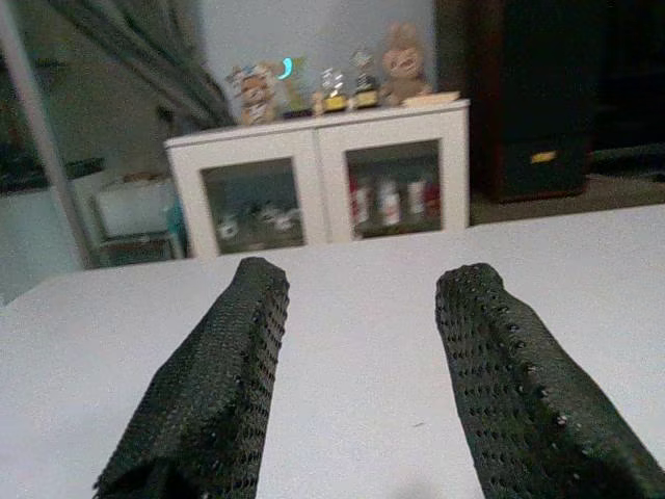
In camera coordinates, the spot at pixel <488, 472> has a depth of 0.076 metres.
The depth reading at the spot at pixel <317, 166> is 1.017 metres.
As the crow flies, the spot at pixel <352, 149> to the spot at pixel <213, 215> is 0.403 metres.
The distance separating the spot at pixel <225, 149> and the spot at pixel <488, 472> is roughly 1.010 metres.
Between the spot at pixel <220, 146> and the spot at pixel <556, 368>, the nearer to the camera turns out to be the spot at pixel <556, 368>.
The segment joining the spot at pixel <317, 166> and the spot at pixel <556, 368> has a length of 0.978 metres.
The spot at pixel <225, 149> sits 1.009 metres from the camera.
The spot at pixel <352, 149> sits 1.004 metres from the camera.
